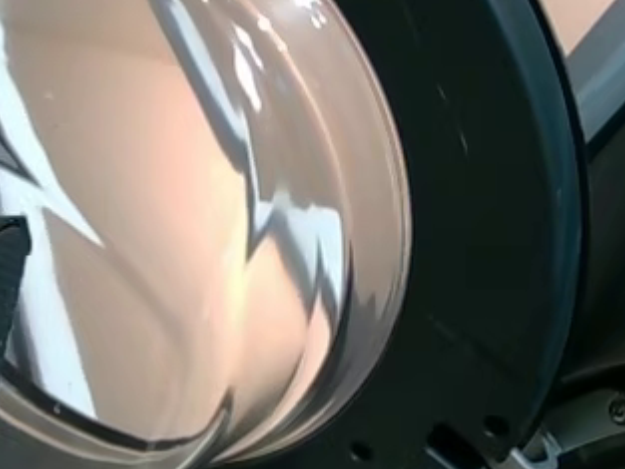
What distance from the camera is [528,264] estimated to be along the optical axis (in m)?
0.29

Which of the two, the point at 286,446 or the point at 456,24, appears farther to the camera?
the point at 286,446

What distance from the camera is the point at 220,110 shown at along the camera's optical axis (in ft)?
0.94

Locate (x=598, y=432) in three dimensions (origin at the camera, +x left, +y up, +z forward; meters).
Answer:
(-0.120, -0.083, 0.344)

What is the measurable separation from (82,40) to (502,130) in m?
0.17

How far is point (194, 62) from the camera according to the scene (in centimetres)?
28.2

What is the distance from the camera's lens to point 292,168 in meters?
0.28

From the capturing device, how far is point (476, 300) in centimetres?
30.0

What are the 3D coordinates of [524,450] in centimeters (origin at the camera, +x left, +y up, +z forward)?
(-9.1, -9.3, 35.2)

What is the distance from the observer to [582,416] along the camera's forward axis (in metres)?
0.35

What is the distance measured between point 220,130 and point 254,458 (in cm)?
16.2

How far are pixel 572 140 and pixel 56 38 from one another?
0.20 metres

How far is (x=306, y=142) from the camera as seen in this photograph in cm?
28.0

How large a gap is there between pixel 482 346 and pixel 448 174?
0.07 metres

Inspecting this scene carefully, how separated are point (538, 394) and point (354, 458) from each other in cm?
8.7

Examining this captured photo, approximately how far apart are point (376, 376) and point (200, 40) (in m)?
0.15

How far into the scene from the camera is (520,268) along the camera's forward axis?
289mm

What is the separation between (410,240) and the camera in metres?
0.30

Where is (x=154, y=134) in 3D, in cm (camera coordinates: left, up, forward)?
(6.3, 4.0, 31.0)
